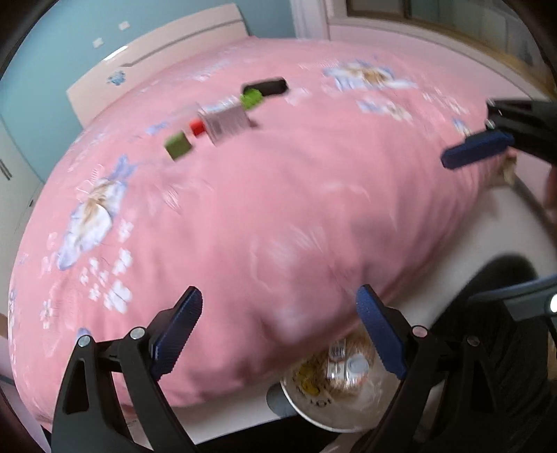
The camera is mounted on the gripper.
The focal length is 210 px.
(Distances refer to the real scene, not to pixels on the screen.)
The Euclidean distance from pixel (x=367, y=394) to pixel (x=413, y=336) measures 48.5 centimeters.
The Euclidean distance from pixel (x=341, y=115) to pixel (x=420, y=214) measures 15.9 centimeters.
The Euclidean distance from pixel (x=290, y=158) to pixel (x=164, y=283) measures 16.8 centimeters.
